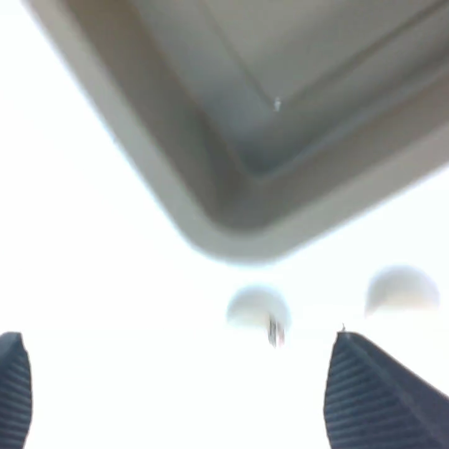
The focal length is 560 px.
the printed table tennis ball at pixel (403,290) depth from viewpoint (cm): 29.7
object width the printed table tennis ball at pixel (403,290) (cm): 3.4
